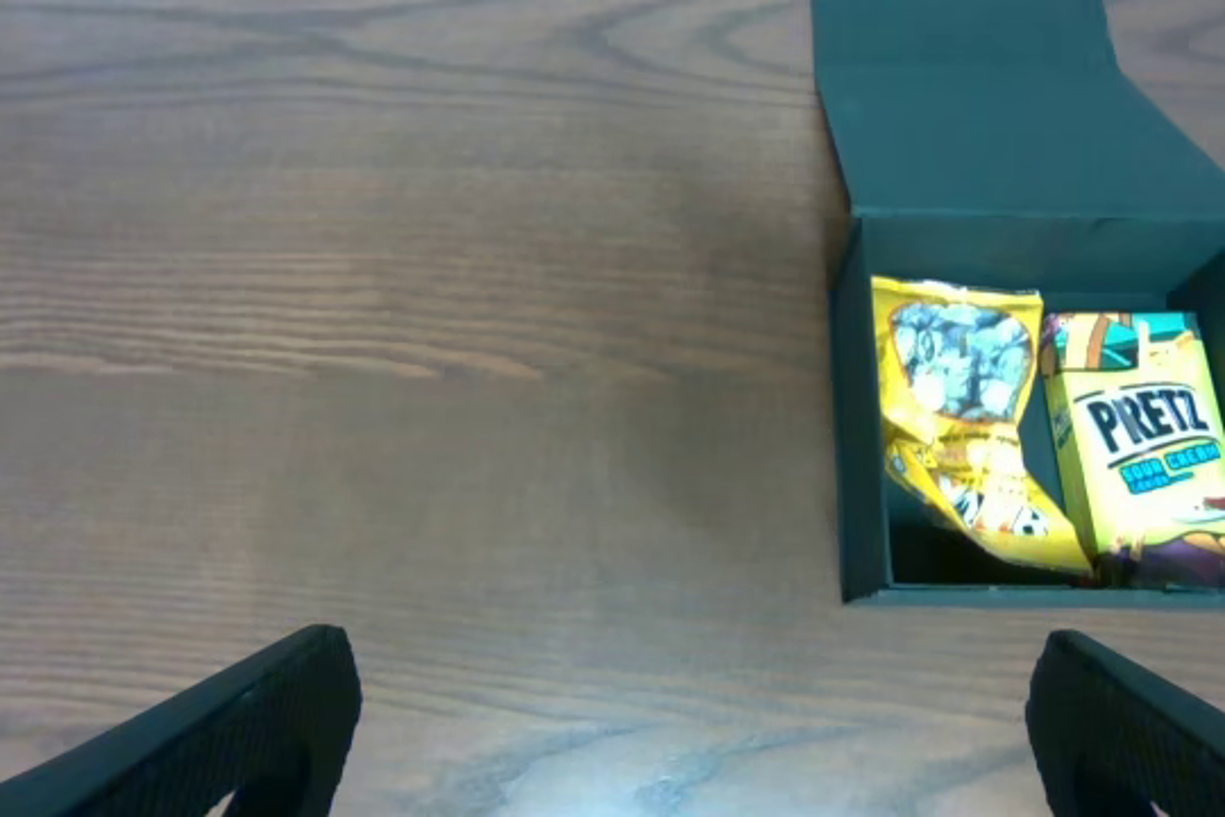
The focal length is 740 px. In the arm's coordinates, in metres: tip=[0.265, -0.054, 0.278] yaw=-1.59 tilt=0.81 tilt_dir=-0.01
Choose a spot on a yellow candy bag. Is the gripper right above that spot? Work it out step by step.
Yellow candy bag: pixel (956, 332)
Going straight down, the gripper lands at: (685, 675)
Offset right in the image ≈ 0.139 m
Offset up in the image ≈ 0.171 m
Image right, in the arm's axes = (cos(yaw), sin(yaw)) = (cos(-1.59), sin(-1.59)) = (-0.019, -1.000)
Image up, in the arm's axes = (-sin(yaw), cos(yaw)) = (1.000, -0.019)
Move = offset right × image right + offset up × image up = 0.139 × (-0.019, -1.000) + 0.171 × (1.000, -0.019) = (0.168, -0.142) m
Goal = tip + move = (0.265, -0.054) + (0.168, -0.142) = (0.433, -0.196) m
Distance to move = √(0.168² + (-0.142)²) = 0.220 m
Lined up (within 0.02 m)? 0.220 ≥ 0.02, so no
